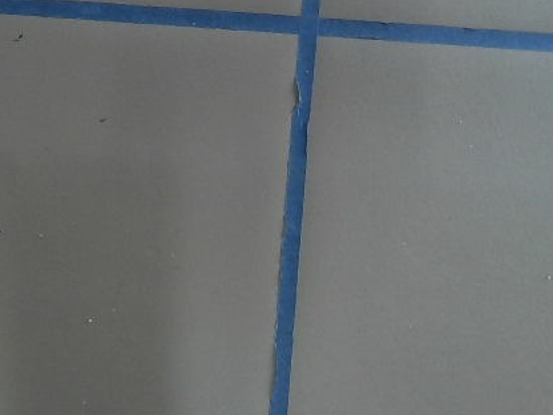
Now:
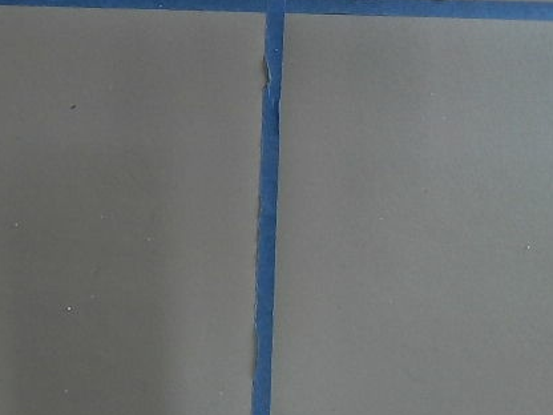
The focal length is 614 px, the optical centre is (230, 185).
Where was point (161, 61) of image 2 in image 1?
[192, 79]
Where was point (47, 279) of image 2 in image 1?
[70, 291]
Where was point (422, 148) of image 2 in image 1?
[448, 175]
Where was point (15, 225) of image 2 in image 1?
[40, 236]
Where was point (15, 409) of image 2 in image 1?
out of view
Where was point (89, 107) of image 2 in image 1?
[119, 121]
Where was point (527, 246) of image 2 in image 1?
[548, 277]
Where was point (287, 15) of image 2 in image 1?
[320, 38]
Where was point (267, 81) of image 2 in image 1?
[297, 103]
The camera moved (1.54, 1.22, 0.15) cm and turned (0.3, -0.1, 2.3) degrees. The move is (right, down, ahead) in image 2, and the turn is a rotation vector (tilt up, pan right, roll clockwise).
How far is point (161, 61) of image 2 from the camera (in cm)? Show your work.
Match in image 1: (192, 79)
Lens distortion: small
Without the rotation = (192, 79) rotated by (-0.3, 0.1, -2.3) degrees = (189, 84)
Shift in x = 189 - 161 = 28 px
Pixels from centre = 189 - 230 = -41 px
Depth = (focal length * move right - pixels from centre * move ahead) / shift = (614 * 1.54 - (-41) * 0.15) / 28 = (945.56 - (-6.15)) / 28 = 951.71 / 28 = 34.0 cm
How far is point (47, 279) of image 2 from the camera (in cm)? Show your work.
Match in image 1: (70, 291)
Lens distortion: small
Without the rotation = (70, 291) rotated by (-0.3, 0.1, -2.3) degrees = (75, 301)
Shift in x = 75 - 47 = 28 px
Pixels from centre = 75 - 230 = -155 px
Depth = (focal length * move right - pixels from centre * move ahead) / shift = (614 * 1.54 - (-155) * 0.15) / 28 = (945.56 - (-23.25)) / 28 = 968.81 / 28 = 34.6 cm
